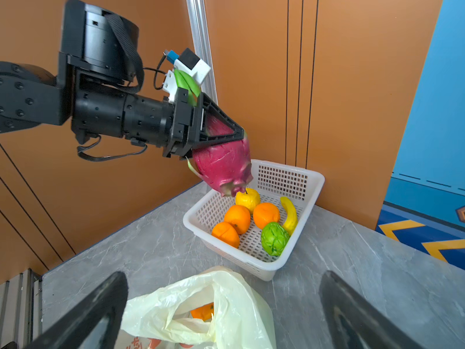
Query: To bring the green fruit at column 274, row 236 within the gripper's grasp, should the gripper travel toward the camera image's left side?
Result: no
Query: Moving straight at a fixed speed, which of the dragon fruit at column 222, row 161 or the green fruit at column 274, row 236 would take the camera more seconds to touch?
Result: the green fruit
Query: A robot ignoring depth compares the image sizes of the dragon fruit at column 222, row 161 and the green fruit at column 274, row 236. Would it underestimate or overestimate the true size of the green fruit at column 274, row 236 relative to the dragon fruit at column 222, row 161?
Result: underestimate
